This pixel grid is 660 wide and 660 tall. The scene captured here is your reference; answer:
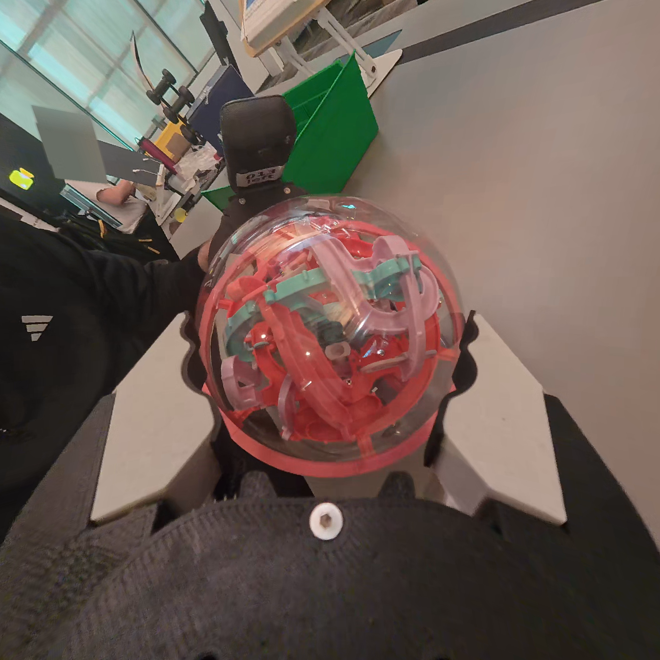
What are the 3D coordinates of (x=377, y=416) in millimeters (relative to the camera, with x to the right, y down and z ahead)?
(22, 39, 125)

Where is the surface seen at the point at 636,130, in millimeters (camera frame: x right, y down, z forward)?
(236, -153, 213)

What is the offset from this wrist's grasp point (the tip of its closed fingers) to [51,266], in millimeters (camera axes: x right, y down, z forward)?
(-333, -60, 178)

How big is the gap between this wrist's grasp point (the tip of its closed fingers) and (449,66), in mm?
485

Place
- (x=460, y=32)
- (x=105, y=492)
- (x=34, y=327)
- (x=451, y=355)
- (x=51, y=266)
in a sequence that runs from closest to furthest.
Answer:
(x=105, y=492), (x=451, y=355), (x=34, y=327), (x=51, y=266), (x=460, y=32)

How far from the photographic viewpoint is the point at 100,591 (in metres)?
0.043

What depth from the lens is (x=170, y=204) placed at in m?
1.316

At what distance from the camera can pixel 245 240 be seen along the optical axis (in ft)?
0.471

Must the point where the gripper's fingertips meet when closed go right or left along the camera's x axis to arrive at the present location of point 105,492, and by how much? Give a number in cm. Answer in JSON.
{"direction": "left", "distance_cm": 4.7}

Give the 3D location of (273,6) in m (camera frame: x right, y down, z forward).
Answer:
(-0.090, -0.520, 0.445)

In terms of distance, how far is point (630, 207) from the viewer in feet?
0.633

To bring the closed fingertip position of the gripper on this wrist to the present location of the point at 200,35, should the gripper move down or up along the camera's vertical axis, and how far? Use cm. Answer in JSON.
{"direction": "up", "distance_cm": 439.8}

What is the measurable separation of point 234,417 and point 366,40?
93.6 cm

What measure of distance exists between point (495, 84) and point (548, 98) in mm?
86

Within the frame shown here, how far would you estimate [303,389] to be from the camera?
119 mm

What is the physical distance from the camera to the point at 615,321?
0.559ft

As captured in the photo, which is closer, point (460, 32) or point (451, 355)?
point (451, 355)

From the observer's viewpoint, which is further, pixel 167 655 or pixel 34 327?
pixel 34 327

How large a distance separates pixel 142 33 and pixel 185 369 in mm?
6095

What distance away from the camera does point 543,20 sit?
0.332 meters

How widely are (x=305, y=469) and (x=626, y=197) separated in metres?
0.282

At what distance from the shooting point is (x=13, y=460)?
25.5 centimetres

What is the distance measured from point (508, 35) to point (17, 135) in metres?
4.246

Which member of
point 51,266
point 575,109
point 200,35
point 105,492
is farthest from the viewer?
point 200,35

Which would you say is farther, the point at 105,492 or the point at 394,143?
the point at 394,143

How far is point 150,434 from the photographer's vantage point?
0.224 feet

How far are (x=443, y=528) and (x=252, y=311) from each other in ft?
0.342
